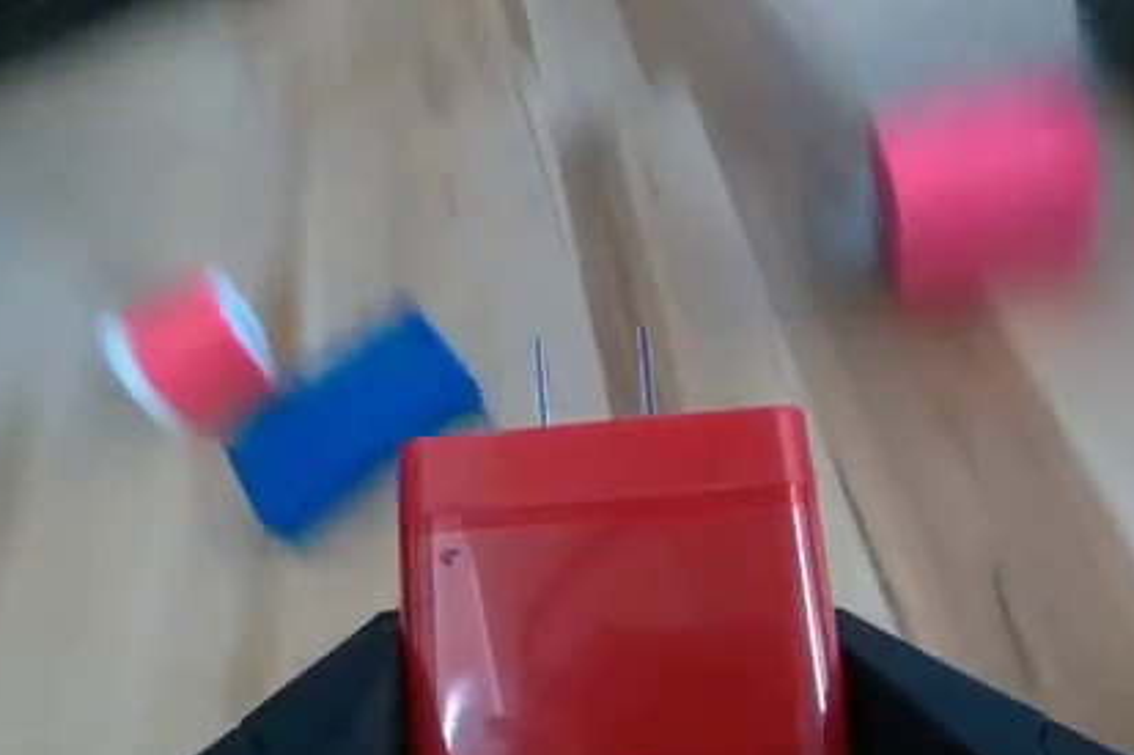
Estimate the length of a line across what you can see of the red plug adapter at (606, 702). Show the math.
Real size ≈ 4.3 cm
Edge pixels: (410, 718), (843, 684)
Apparent size = √((843 - 410)² + (718 - 684)²) = 434 px
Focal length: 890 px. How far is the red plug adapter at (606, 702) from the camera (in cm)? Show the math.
Distance from the camera = focal length × real size / apparent size = 890 × 4.3 / 434 = 8.8 cm
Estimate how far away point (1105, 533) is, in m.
0.16
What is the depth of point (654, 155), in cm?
26.4
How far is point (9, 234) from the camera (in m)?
0.37
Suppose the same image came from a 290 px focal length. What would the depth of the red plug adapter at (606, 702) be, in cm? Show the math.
Distance from the camera = focal length × real size / apparent size = 290 × 4.3 / 434 = 2.9 cm
